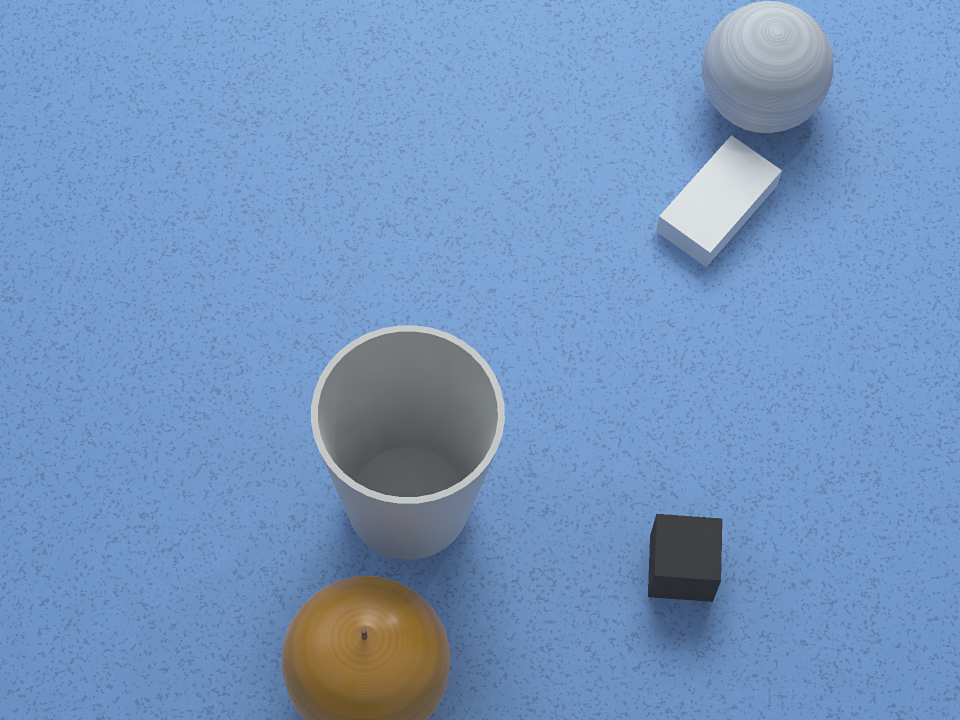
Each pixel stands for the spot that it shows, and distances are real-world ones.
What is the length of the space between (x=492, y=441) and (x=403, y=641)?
0.095 meters

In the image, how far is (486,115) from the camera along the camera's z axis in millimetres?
1155

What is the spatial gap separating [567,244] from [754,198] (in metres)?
0.097

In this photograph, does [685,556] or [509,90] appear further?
[509,90]

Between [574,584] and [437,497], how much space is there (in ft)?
0.417

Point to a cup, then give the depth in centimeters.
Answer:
(407, 435), 106.4 centimeters

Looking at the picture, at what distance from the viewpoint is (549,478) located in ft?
3.520

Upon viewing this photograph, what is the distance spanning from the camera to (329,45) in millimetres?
1170

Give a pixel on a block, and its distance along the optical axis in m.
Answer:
(718,201), 1.119 m

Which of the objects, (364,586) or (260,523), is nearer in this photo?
(364,586)

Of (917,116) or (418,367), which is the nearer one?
(418,367)

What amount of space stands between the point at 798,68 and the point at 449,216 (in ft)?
0.622

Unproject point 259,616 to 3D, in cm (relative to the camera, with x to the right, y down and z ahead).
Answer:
(-10.3, 12.0, 104.0)

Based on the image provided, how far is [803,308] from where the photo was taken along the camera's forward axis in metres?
1.114

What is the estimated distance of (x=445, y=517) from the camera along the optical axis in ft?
3.248

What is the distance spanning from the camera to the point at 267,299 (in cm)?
110.8

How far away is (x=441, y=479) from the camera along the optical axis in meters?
1.067

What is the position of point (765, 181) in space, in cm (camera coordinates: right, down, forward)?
(14.4, -9.0, 112.5)

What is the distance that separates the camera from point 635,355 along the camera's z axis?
1101mm
